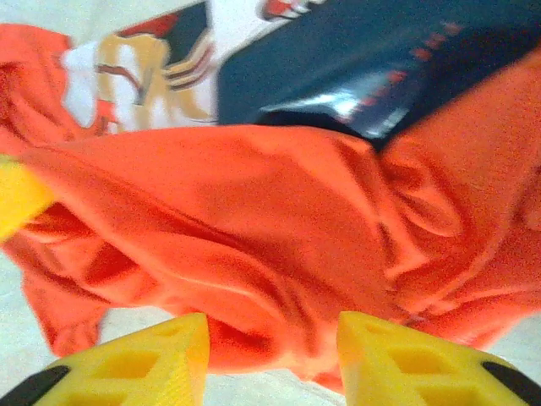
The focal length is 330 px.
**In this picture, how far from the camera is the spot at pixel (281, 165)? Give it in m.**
0.140 m

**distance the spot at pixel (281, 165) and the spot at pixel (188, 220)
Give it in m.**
0.044 m

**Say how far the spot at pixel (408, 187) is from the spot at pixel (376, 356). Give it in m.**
0.093 m

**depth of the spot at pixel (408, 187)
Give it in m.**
0.141 m

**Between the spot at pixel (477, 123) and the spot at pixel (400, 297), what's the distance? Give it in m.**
0.079 m

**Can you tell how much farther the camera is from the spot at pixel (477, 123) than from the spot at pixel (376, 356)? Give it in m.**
0.060 m

